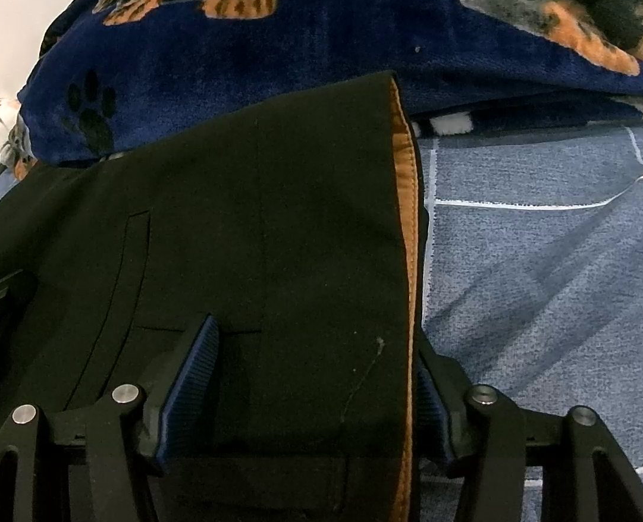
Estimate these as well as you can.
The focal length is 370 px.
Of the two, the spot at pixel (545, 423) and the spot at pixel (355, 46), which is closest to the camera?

spot at pixel (545, 423)

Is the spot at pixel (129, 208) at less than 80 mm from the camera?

no

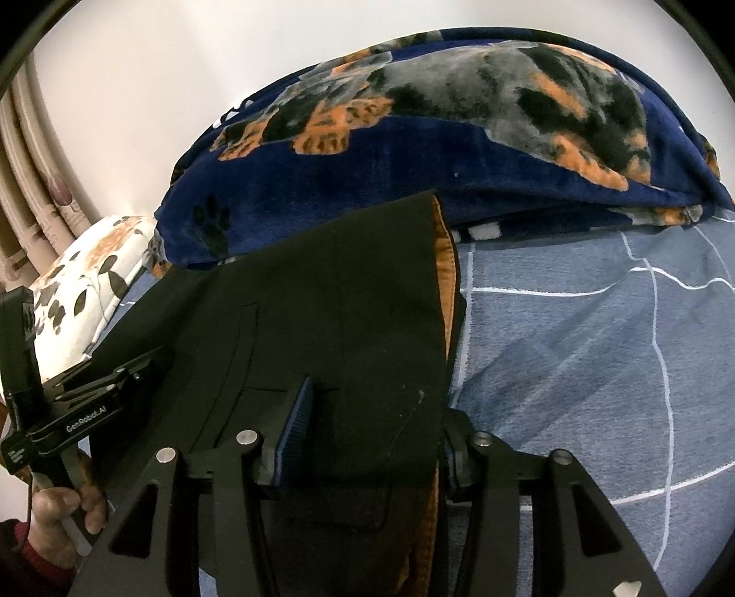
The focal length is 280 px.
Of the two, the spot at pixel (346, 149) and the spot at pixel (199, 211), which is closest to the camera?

spot at pixel (346, 149)

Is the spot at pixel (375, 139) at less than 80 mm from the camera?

no

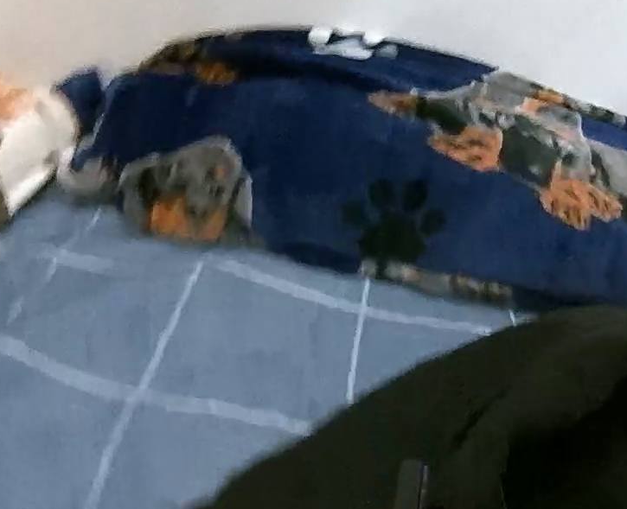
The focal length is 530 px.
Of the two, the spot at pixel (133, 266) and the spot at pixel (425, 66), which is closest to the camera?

spot at pixel (133, 266)

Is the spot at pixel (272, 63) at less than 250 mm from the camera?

no

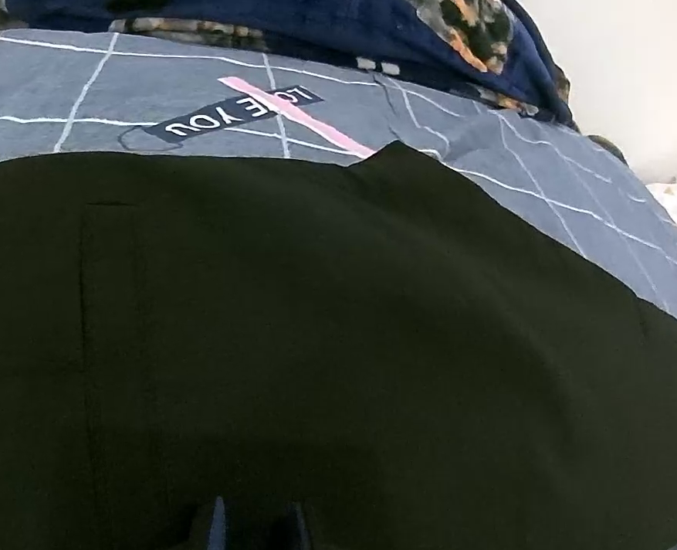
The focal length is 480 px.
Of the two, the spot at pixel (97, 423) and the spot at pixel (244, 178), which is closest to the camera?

spot at pixel (97, 423)

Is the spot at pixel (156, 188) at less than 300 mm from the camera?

yes

